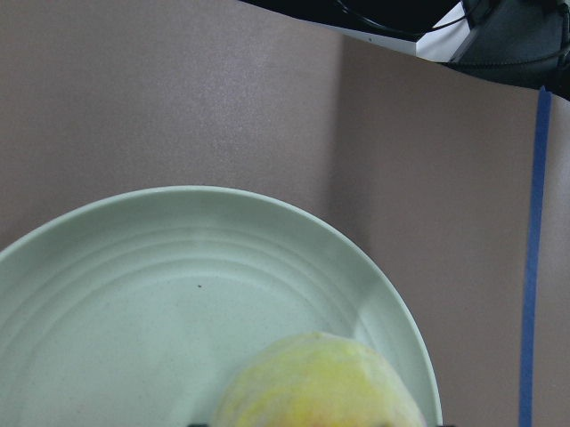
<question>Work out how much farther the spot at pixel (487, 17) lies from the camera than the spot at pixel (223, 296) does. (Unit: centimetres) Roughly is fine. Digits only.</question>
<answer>18</answer>
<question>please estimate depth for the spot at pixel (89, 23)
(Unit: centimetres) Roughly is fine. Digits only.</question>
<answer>22</answer>
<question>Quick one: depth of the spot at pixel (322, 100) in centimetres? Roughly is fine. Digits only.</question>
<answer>25</answer>
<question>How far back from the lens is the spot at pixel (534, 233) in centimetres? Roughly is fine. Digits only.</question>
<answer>28</answer>
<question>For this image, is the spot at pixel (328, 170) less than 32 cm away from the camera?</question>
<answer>Yes.</answer>
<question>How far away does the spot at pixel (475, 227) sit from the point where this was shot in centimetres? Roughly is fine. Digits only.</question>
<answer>26</answer>
